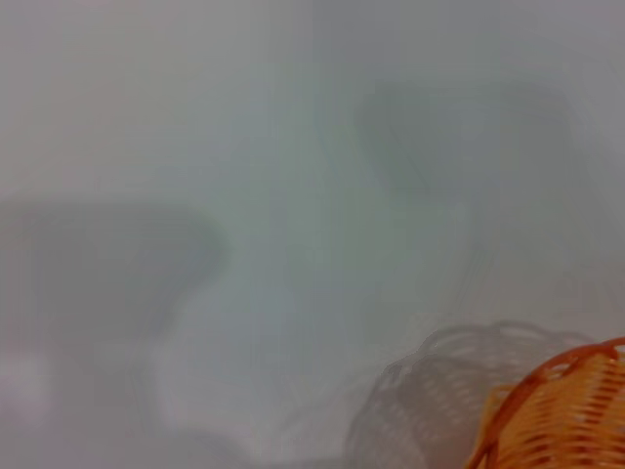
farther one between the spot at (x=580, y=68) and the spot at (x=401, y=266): spot at (x=580, y=68)
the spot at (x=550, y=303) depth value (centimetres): 27.1
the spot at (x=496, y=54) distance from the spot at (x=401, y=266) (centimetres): 12.5
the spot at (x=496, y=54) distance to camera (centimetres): 29.9
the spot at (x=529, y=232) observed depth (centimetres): 27.7
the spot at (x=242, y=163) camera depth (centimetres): 24.9
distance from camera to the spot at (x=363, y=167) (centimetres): 26.0
